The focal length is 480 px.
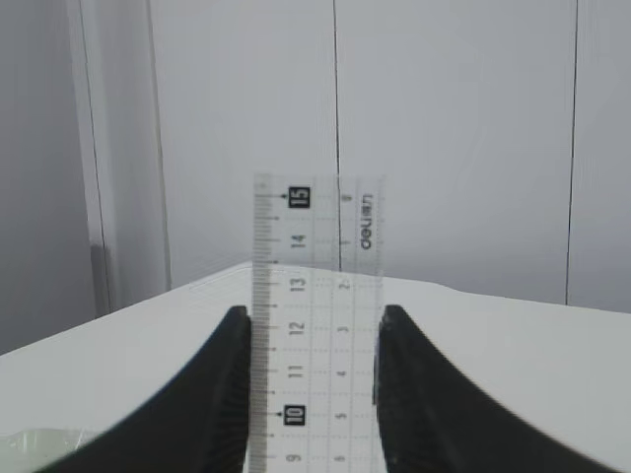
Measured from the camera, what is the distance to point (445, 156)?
851 mm

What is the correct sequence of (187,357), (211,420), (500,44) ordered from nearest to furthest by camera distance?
1. (211,420)
2. (187,357)
3. (500,44)

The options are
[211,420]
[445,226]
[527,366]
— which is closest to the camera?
[211,420]

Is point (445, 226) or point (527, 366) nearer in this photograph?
point (527, 366)

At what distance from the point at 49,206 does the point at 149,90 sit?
0.396 metres

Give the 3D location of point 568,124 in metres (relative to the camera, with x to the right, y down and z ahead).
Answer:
(0.388, -0.144, 0.755)

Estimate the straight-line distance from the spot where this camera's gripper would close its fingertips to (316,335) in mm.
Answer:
15

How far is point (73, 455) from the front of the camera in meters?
0.063

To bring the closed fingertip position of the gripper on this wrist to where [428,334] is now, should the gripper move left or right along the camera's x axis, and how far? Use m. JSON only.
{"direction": "right", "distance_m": 0.144}

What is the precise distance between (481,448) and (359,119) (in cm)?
87.8

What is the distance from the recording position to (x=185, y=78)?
1.086 metres

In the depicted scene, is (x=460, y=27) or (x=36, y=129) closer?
(x=460, y=27)

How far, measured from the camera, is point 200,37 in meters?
1.048

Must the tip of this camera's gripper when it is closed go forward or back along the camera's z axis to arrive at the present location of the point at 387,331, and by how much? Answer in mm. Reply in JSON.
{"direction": "back", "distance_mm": 20}

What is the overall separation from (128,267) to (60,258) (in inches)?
6.63

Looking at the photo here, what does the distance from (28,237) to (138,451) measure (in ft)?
4.294

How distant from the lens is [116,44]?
46.59 inches

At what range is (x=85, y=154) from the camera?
1313 millimetres

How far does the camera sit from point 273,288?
0.343 feet

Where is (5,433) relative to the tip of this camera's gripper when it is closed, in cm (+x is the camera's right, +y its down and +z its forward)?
(-27.9, 16.8, 31.5)

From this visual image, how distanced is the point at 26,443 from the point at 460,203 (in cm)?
70.9

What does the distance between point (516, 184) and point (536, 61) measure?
195 millimetres

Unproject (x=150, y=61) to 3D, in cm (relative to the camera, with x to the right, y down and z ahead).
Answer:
(-38.9, -36.4, 113.3)

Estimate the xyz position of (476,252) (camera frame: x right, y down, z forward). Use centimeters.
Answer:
(27.9, 6.1, 85.0)

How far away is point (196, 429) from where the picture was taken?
69mm

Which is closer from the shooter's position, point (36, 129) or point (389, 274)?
point (389, 274)

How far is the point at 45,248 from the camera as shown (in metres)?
1.232
